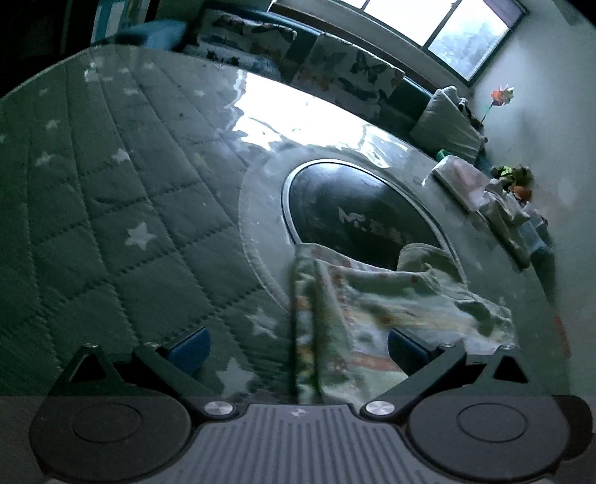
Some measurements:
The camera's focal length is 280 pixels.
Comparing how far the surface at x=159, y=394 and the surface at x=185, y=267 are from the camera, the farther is the surface at x=185, y=267.
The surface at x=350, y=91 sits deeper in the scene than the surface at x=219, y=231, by 124.8 cm.
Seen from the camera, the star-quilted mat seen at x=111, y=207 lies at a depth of 17.5 cm.
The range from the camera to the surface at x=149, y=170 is 21.1 cm.
